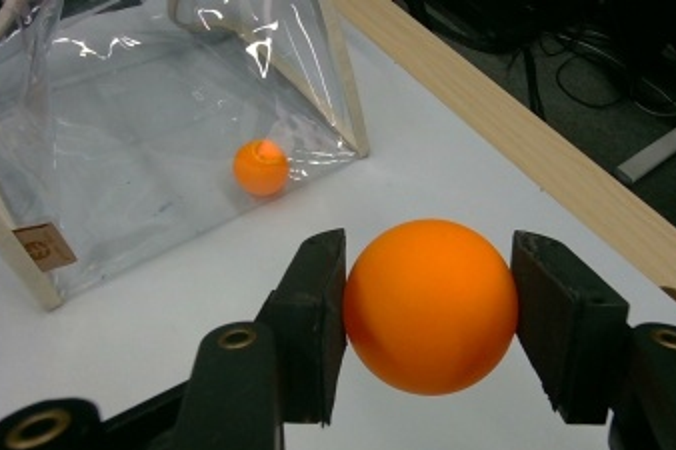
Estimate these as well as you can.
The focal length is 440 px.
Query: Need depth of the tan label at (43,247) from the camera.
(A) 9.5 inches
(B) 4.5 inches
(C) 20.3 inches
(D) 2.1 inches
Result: (A)
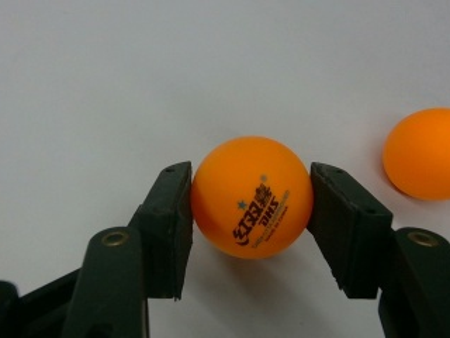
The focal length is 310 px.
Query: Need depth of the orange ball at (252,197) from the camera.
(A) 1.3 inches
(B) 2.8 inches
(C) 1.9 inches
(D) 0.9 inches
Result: (B)
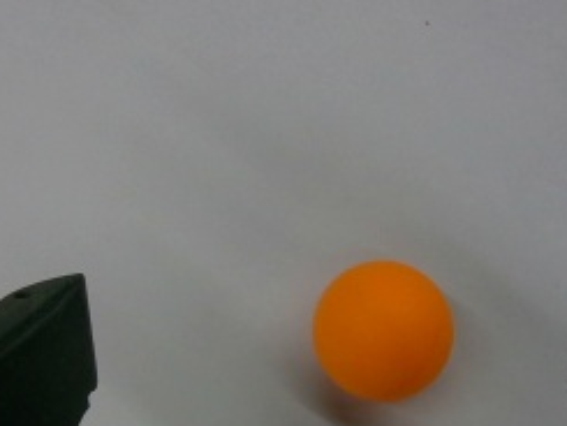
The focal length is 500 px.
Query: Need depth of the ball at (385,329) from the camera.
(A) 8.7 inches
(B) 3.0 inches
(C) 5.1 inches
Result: (C)
